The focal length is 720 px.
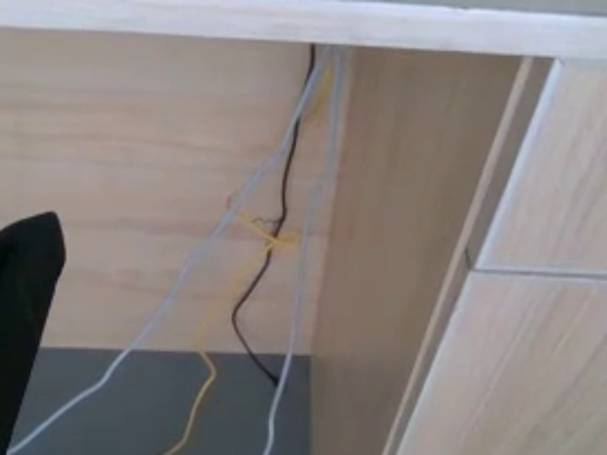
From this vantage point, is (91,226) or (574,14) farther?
(91,226)

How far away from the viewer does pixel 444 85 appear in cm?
44.3

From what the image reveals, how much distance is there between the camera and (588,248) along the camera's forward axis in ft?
1.256

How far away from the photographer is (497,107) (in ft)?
1.146

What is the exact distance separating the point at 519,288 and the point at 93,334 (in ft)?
3.154

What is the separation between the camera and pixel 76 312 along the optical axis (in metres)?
1.175

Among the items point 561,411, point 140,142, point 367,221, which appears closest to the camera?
point 561,411

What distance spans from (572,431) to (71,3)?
414 millimetres

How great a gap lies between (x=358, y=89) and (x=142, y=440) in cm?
66.5

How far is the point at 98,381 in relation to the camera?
3.858 ft

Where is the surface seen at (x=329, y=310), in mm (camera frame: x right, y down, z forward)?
(33, 114, 968)

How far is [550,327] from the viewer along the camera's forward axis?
415mm

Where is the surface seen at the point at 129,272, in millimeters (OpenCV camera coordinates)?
(-270, 72, 1102)

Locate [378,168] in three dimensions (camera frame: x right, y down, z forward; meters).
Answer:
(0.065, -0.050, 0.650)

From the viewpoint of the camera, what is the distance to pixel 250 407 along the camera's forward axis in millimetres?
1167

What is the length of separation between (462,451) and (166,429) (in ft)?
2.368

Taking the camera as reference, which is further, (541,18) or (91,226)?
(91,226)

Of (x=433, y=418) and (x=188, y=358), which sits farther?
(x=188, y=358)

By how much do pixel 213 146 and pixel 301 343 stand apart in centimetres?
43.1

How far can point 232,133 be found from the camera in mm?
914

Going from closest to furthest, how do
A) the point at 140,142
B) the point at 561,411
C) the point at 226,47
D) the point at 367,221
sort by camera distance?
the point at 561,411 < the point at 367,221 < the point at 226,47 < the point at 140,142

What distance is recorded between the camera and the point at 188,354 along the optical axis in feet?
3.986

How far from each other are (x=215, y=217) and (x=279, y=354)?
1.067 feet
